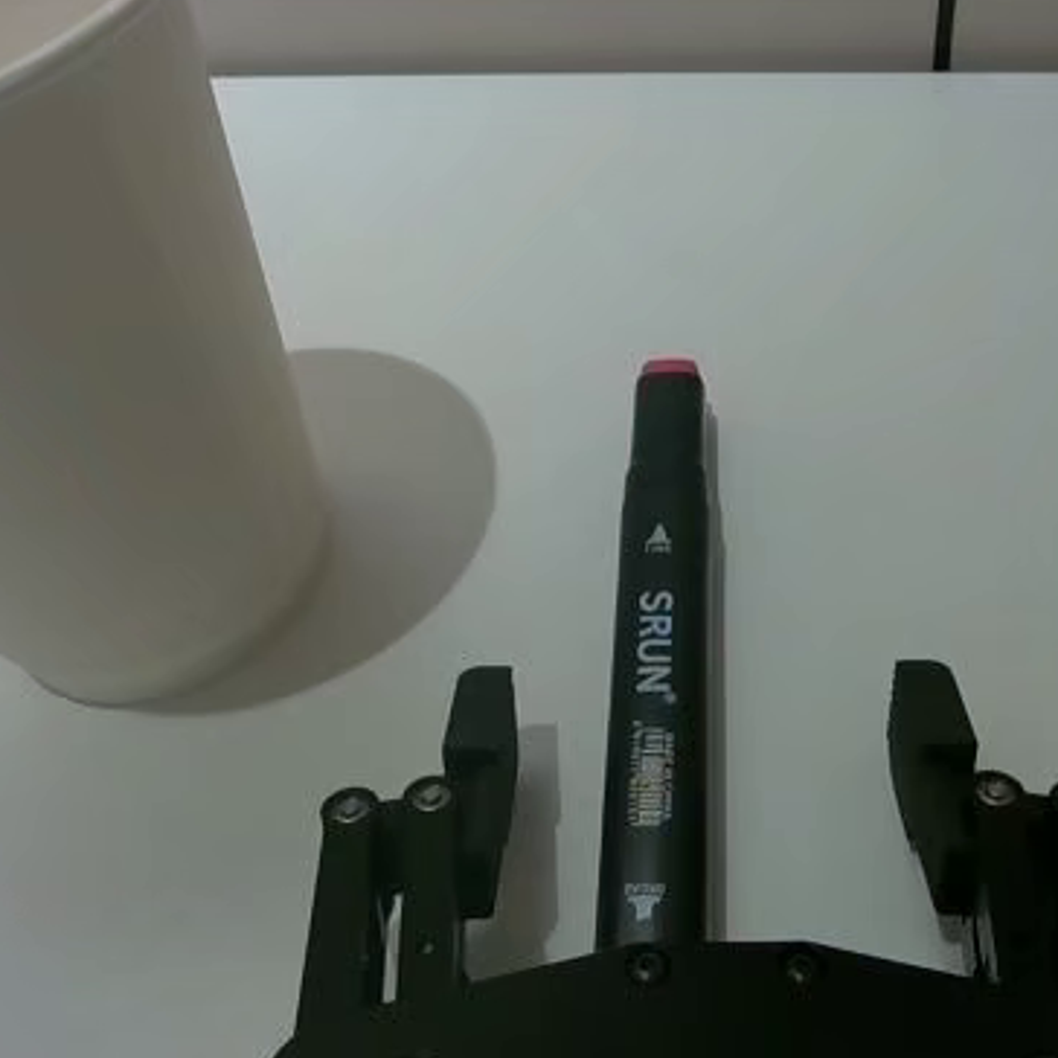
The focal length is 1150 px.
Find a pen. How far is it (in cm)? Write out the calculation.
Location: (655, 835)
Edges: (615, 653), (708, 654)
Span in the image = √((708 − 615)² + (654 − 653)²) = 93 px
True span ≈ 1.4 cm
Distance = focal length × true span / span in the image = 1150 × 1.4 / 93 = 17.3 cm
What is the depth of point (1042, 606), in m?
0.191
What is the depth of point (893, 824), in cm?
16.9
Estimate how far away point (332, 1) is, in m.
0.344
